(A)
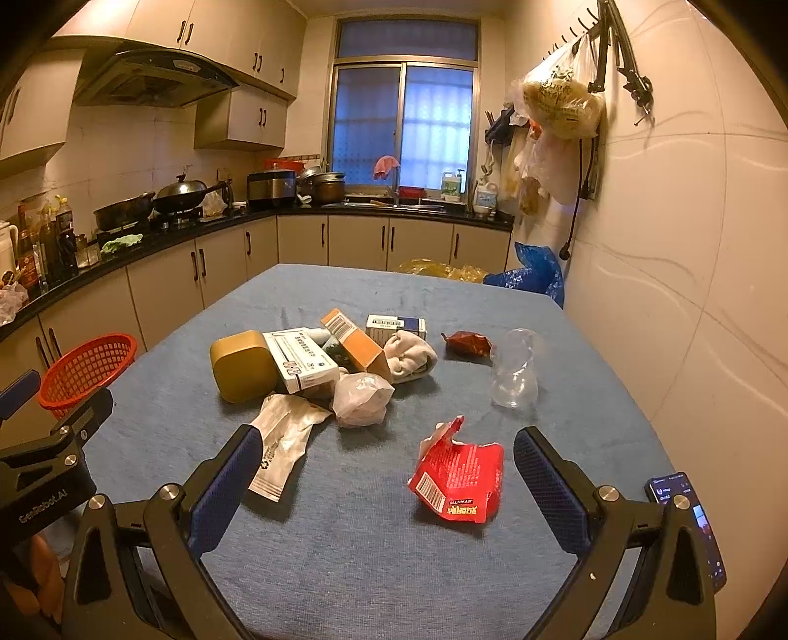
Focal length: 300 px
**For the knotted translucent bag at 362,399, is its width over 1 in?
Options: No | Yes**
Yes

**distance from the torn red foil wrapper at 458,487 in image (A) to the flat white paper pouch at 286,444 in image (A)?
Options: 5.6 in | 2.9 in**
5.6 in

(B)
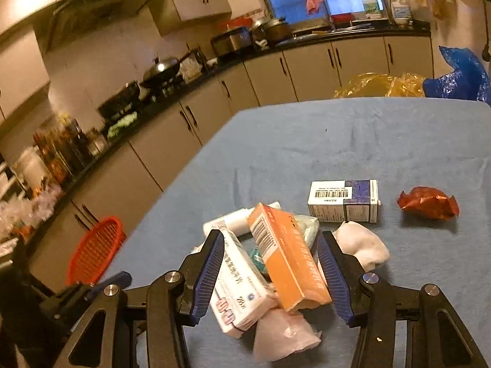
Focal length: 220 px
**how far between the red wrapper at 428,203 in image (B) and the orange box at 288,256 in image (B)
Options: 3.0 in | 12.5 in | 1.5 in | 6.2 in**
6.2 in

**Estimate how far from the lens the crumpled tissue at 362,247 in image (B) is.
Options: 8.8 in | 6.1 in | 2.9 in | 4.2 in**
6.1 in

